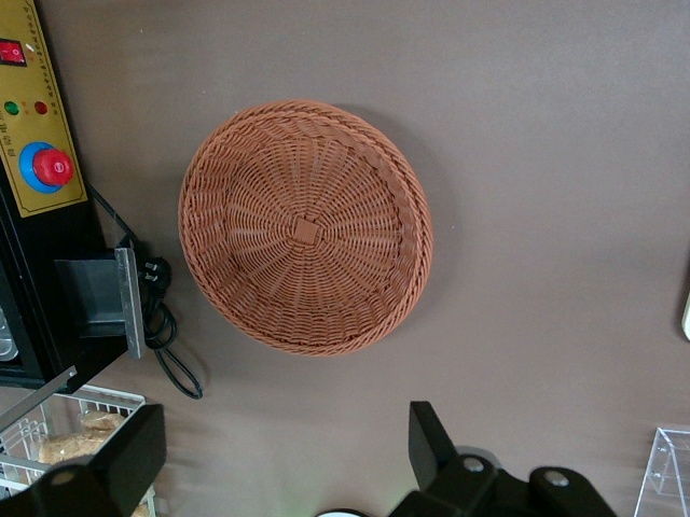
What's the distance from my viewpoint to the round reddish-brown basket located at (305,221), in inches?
19.5 in
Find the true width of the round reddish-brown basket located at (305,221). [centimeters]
28.8 cm
